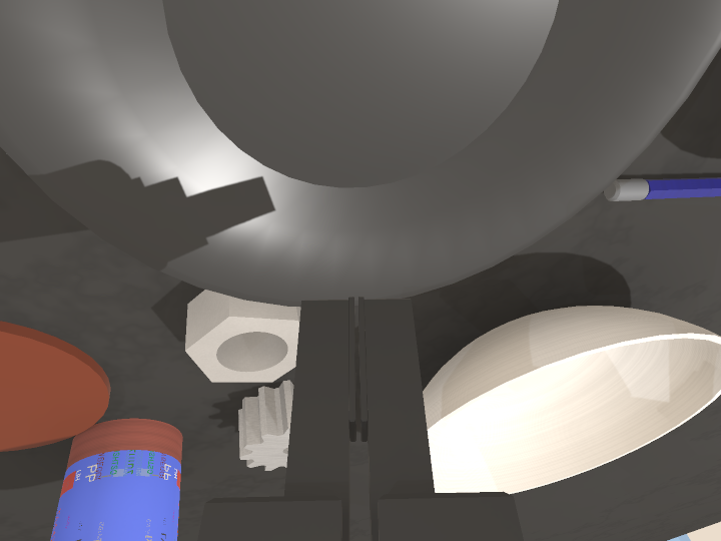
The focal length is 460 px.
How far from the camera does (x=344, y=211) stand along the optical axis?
0.455ft

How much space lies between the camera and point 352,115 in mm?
120

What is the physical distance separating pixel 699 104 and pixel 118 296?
200 millimetres

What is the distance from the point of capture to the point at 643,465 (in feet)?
1.609

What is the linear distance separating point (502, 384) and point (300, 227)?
0.293ft

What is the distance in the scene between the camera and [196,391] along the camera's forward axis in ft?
0.677

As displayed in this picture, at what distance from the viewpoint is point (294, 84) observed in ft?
0.363

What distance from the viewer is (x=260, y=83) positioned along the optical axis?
109 mm

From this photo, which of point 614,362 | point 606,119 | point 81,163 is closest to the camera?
point 81,163

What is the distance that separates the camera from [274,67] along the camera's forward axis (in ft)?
0.350

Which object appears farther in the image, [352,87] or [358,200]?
[358,200]

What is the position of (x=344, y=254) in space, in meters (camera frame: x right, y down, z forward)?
(-0.005, -0.005, 0.143)

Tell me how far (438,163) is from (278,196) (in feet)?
0.158

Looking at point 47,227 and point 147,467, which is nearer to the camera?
point 47,227

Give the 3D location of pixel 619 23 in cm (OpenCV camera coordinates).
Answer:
(6.2, -5.9, 10.9)

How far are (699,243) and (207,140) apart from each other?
21.1cm

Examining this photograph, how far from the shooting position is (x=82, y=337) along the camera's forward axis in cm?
16.5
